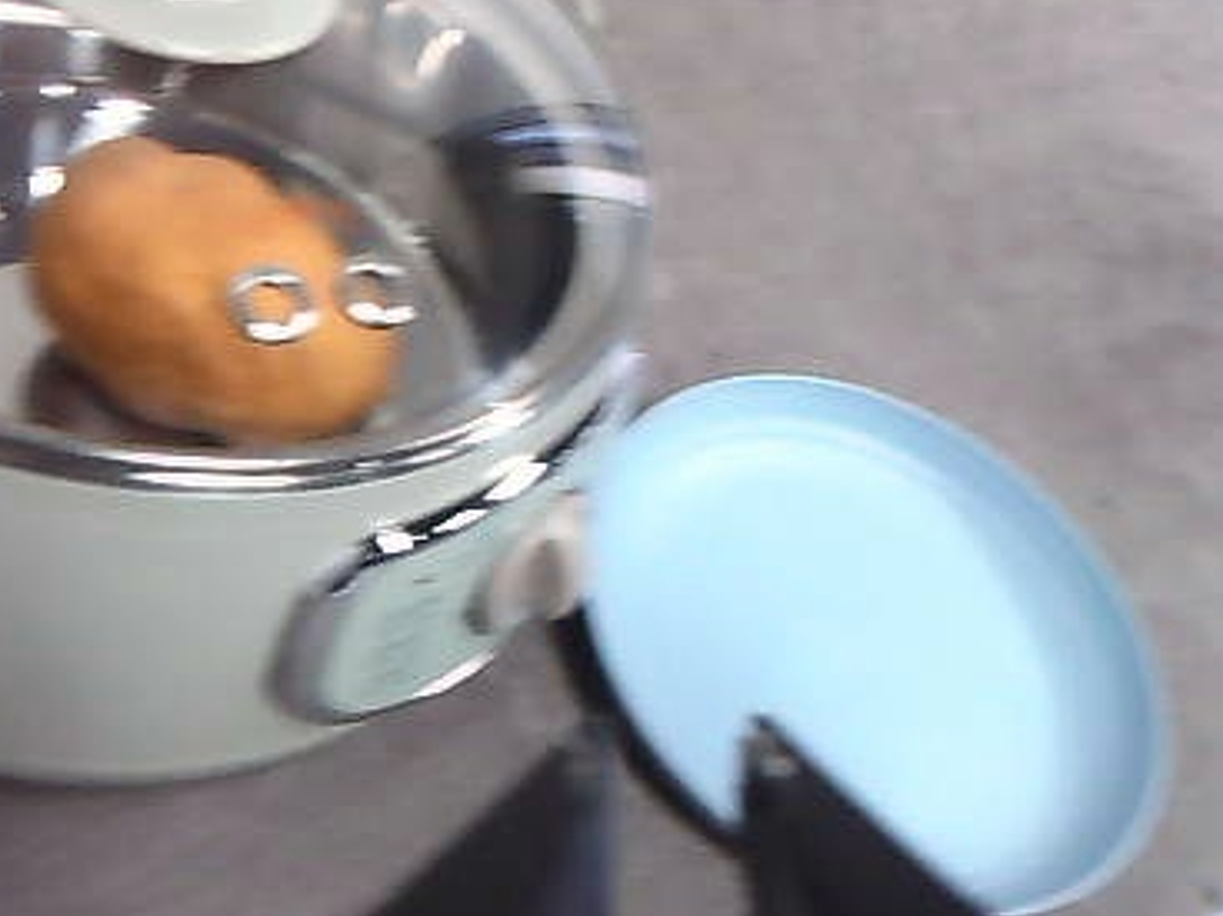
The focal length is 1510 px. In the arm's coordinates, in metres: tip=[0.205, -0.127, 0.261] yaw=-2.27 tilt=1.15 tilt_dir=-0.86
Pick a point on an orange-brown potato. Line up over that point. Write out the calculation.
Orange-brown potato: at (198, 288)
Where the gripper would land: below the image
Gap right in the image ≈ -0.068 m
Gap up in the image ≈ 0.204 m
Image right, in the arm's axes = (cos(yaw), sin(yaw)) = (cos(-2.27), sin(-2.27)) = (-0.644, -0.765)
Image up, in the arm's axes = (-sin(yaw), cos(yaw)) = (0.765, -0.644)
Move = gap right × image right + gap up × image up = -0.068 × (-0.644, -0.765) + 0.204 × (0.765, -0.644) = (0.200, -0.079) m
Target = tip + move = (0.205, -0.127) + (0.200, -0.079) = (0.405, -0.206) m
Distance to move = √(0.200² + (-0.079)²) = 0.215 m
Lined up to begin with (within 0.02 m)? 0.215 ≥ 0.02, so no
